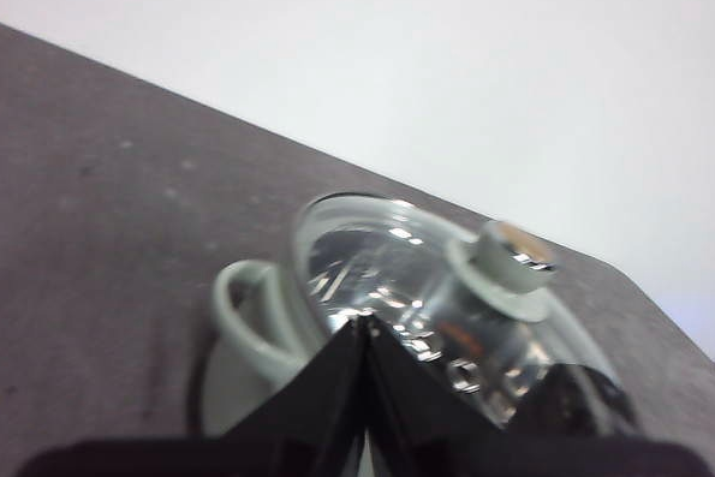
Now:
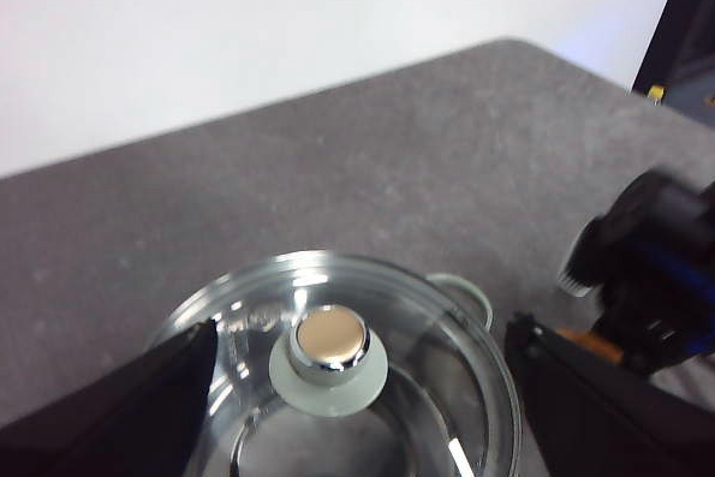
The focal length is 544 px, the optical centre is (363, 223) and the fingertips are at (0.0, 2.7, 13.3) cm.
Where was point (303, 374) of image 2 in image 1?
[483, 258]
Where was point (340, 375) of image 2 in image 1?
[522, 271]
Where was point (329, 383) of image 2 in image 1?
[503, 278]
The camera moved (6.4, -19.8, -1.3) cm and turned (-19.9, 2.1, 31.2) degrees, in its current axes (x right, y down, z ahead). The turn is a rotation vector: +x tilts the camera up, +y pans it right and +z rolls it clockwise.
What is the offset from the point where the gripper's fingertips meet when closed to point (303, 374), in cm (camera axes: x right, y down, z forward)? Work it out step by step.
Match in image 1: (483, 258)
Lens distortion: small
Without the rotation = (483, 258) rotated by (19.9, -2.1, -31.2) degrees = (418, 8)
Disparity in y = 8 − 374 = -366 px
Pixels from centre = 8 − 223 = -215 px
Depth = (focal length × move down − pixels from centre × move ahead) / disparity = (544 × (-19.8) − (-215) × (-1.3)) / (-366) = (-10771.2 − 279.5) / (-366) = -11050.7 / (-366) = 30.2 cm
Right of the camera = (x − centre x) × depth / focal length = (303 − 363) × 30.2 / 544 = -3.3 cm
Down from the camera = (y − centre y) × depth / focal length = (374 − 223) × 30.2 / 544 = 8.4 cm
From the fingertips = (right, down, depth) − fingertips = (-3.3, 8.4, 30.2) − (0.0, 2.7, 13.3) = (-3.3, 5.7, 16.9) cm
Would closing now pinch that exact spot? no
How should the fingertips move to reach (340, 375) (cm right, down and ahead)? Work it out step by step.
Match in image 1: (522, 271)
Lens distortion: small
Without the rotation = (522, 271) rotated by (19.9, -2.1, -31.2) degrees = (459, -1)
Disparity in y = -1 − 375 = -376 px
Pixels from centre = -1 − 223 = -224 px
Depth = (focal length × move down − pixels from centre × move ahead) / disparity = (544 × (-19.8) − (-224) × (-1.3)) / (-376) = (-10771.2 − 291.2) / (-376) = -11062.4 / (-376) = 29.4 cm
Right of the camera = (x − centre x) × depth / focal length = (340 − 363) × 29.4 / 544 = -1.2 cm
Down from the camera = (y − centre y) × depth / focal length = (375 − 223) × 29.4 / 544 = 8.2 cm
From the fingertips = (right, down, depth) − fingertips = (-1.2, 8.2, 29.4) − (0.0, 2.7, 13.3) = (-1.2, 5.5, 16.1) cm
Would closing now pinch that exact spot? no
